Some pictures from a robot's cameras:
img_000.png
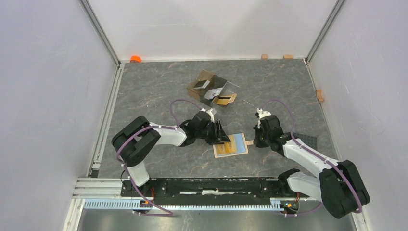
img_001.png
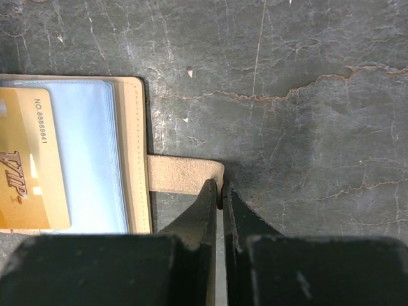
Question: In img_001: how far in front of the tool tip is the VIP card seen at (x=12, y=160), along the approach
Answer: Estimated 13 millimetres.

